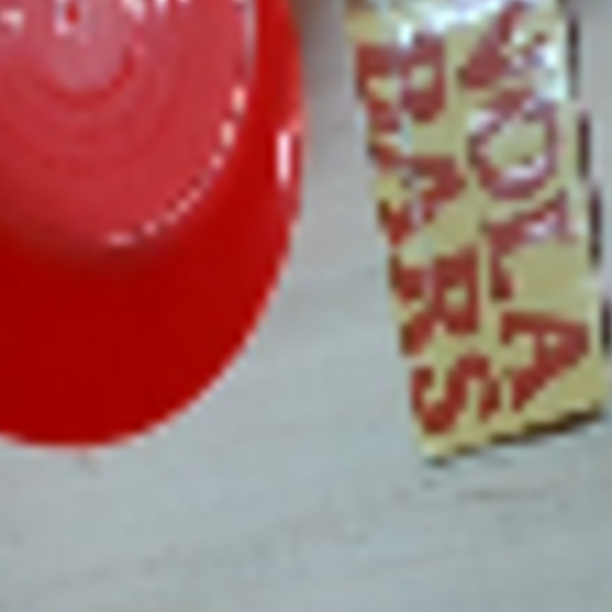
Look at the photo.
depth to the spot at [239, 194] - 13.1 inches
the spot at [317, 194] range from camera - 13.6 inches
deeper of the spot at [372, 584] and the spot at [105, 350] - the spot at [372, 584]
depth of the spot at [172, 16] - 12.9 inches
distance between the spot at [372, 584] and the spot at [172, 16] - 5.3 inches
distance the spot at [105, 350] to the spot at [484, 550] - 4.6 inches
